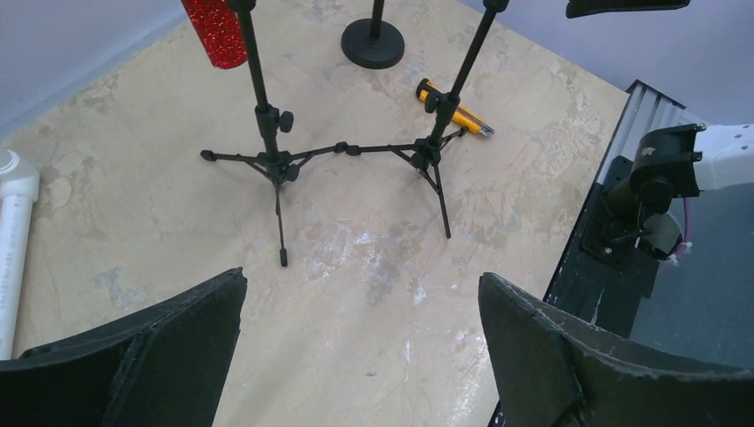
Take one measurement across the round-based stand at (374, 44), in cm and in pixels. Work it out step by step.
True size ≈ 10.7 cm
Edge pixels: (341, 44), (404, 44)
Size in the image = 404 − 341 = 63 px
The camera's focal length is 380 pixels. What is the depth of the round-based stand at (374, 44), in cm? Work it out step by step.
Distance = focal length × true size / size in the image = 380 × 10.7 / 63 = 64.5 cm
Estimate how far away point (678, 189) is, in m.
0.457
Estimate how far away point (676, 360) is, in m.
0.069
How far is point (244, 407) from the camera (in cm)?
40.2
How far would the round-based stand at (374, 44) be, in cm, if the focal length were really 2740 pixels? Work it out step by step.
Distance = focal length × true size / size in the image = 2740 × 10.7 / 63 = 465.4 cm
